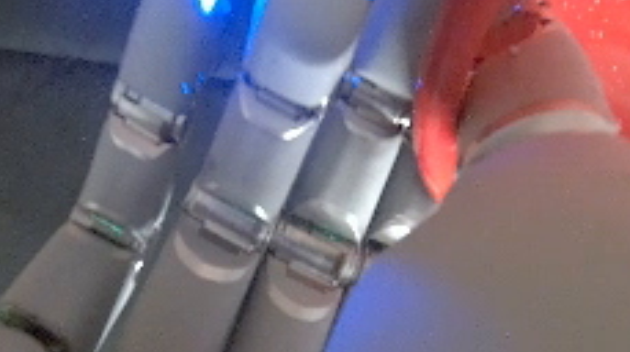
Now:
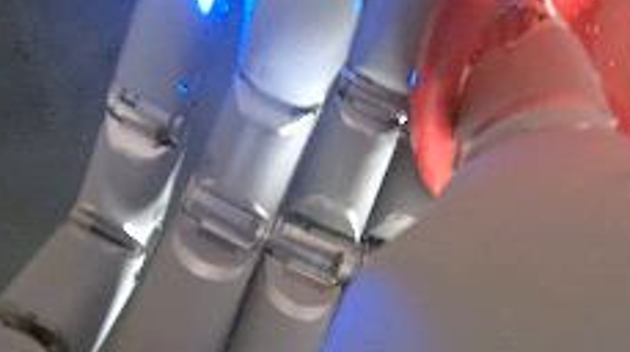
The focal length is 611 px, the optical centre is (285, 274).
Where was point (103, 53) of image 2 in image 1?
[2, 292]
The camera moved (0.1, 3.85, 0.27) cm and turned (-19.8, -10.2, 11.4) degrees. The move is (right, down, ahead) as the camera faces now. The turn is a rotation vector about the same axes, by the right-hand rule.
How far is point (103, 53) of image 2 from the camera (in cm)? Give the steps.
Same point in image 1: (2, 292)
Lens distortion: small, but non-square pixels can throw off triangulation
Depth ≈ 43.5 cm
